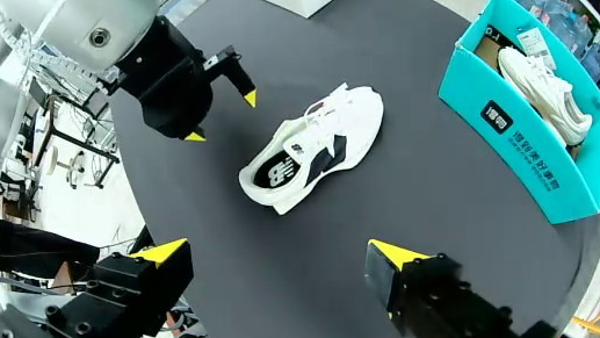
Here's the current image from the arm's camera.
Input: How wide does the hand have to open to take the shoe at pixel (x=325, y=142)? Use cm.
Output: 11 cm
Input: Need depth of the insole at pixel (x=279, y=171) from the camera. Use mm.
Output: Its depth is about 423 mm.
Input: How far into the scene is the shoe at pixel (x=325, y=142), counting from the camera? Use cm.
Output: The depth is 39 cm.
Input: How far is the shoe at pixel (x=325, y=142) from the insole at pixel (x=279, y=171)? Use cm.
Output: About 10 cm.
